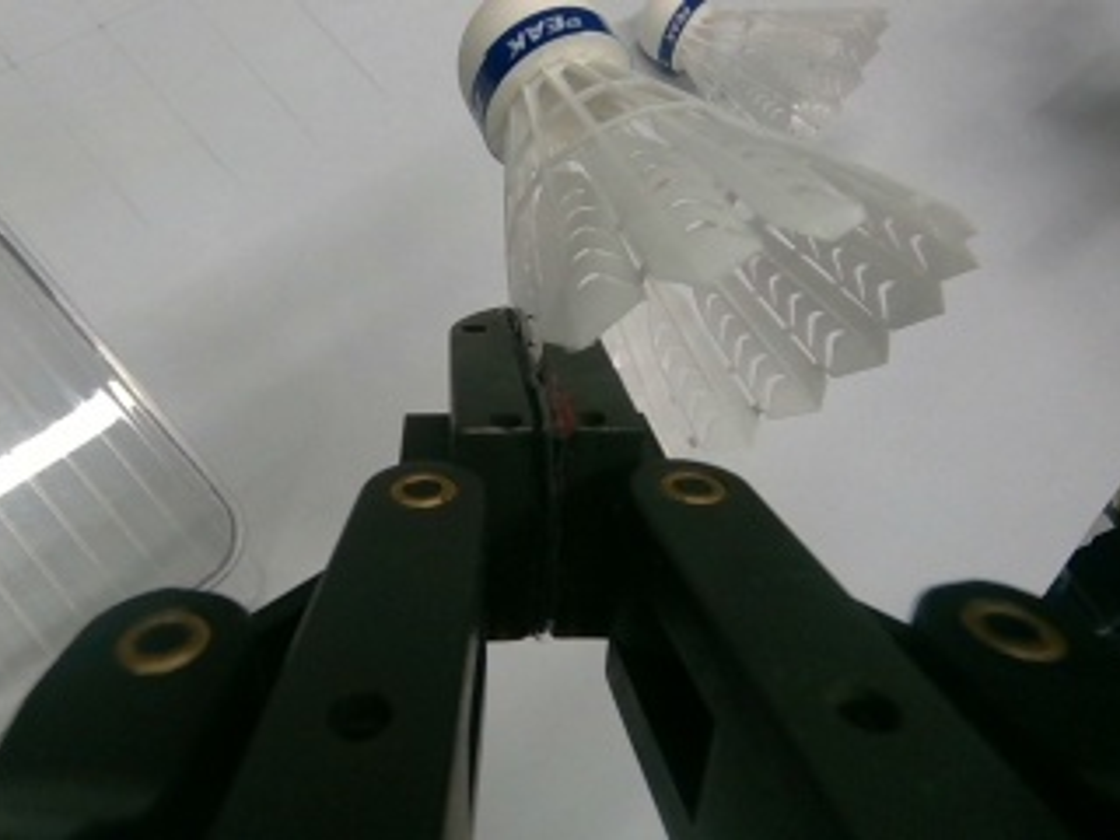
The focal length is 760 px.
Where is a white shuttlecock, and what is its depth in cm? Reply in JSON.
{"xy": [771, 61], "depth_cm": 24.5}
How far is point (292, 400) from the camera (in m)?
0.220
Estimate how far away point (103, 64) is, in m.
0.241
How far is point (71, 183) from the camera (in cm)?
22.7
